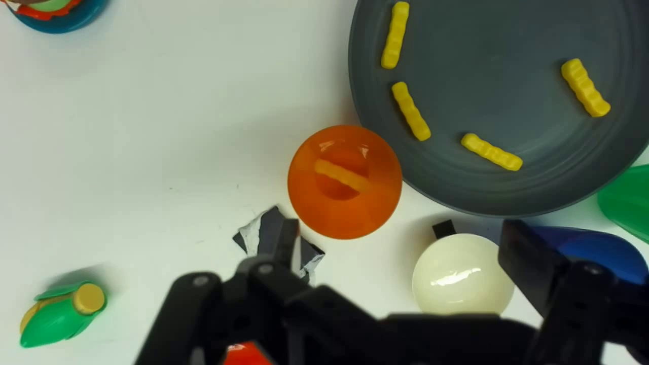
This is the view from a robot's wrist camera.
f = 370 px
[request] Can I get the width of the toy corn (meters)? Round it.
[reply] 0.04
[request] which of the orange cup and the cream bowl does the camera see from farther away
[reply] cream bowl
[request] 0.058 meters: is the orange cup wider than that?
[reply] yes
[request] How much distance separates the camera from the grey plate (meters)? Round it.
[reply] 0.31
